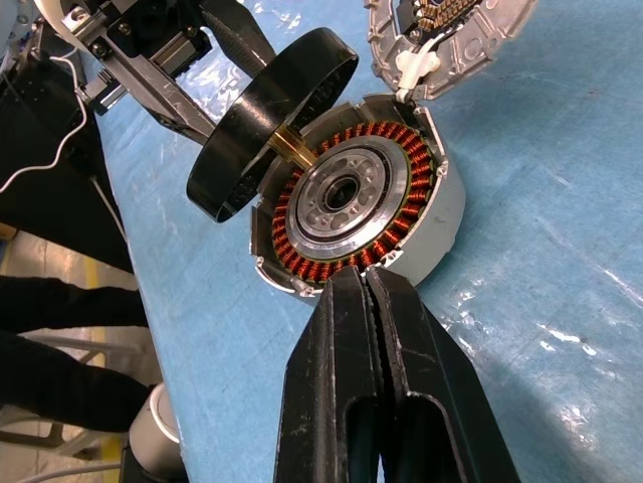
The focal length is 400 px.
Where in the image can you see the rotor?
[272, 110]

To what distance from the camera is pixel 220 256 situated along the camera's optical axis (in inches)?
9.14

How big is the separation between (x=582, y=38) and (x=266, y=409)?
19.9 centimetres

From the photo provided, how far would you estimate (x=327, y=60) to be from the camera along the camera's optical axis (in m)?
0.122

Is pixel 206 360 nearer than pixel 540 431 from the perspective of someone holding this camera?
No

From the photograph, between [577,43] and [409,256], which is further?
[577,43]

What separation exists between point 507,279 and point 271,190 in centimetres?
10.4

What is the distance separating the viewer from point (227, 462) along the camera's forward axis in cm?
16.7

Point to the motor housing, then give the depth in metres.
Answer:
(348, 196), 0.158 metres

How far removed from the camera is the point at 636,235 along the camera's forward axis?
117 mm

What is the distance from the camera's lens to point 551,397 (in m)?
0.112

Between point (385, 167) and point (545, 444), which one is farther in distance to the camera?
point (385, 167)

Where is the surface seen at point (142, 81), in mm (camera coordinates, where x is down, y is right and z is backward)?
(-56, -61, -137)

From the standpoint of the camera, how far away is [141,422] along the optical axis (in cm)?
22.0

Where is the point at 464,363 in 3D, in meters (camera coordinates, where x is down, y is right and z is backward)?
(0.020, 0.025, -0.066)

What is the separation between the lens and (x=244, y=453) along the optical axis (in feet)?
0.537

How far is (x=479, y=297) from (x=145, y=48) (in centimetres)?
15.8

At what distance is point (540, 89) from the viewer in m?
0.157

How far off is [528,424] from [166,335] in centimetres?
19.2
